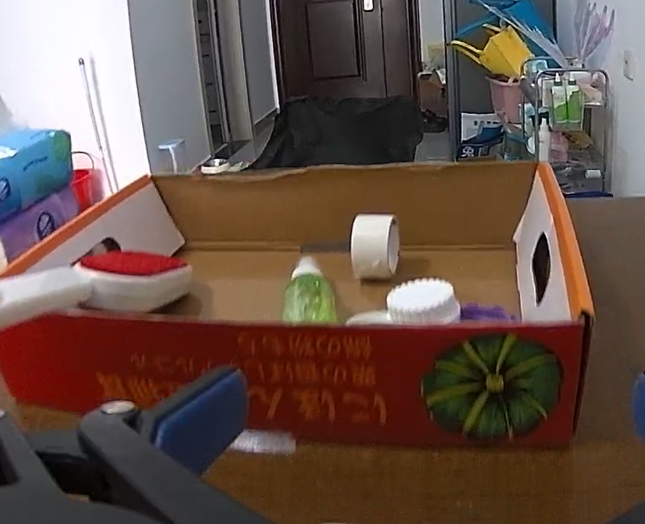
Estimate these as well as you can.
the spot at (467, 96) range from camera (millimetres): 2889
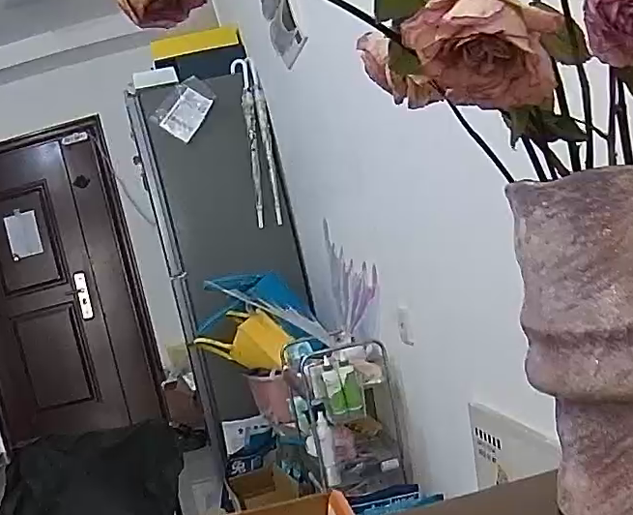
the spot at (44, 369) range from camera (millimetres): 4502
